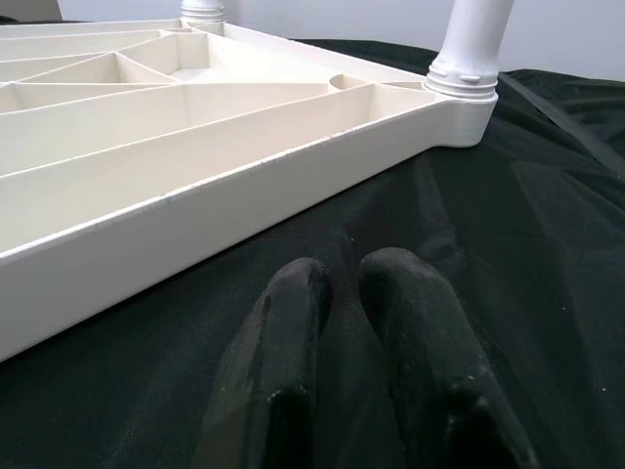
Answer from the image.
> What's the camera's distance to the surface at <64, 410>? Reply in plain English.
In camera coordinates, the surface at <64, 410> has a depth of 9.7 centimeters.
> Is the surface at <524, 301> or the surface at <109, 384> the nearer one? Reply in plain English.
The surface at <524, 301> and the surface at <109, 384> differ in depth, and the closer of them is the surface at <109, 384>.
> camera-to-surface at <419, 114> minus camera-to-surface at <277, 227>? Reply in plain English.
Along the depth axis, the surface at <419, 114> lies beyond the surface at <277, 227> by 3.5 centimeters.
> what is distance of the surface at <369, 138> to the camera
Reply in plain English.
As far as I can tell, the surface at <369, 138> is 17.2 centimeters from the camera.
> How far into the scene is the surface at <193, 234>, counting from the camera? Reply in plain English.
In camera coordinates, the surface at <193, 234> has a depth of 12.4 centimeters.
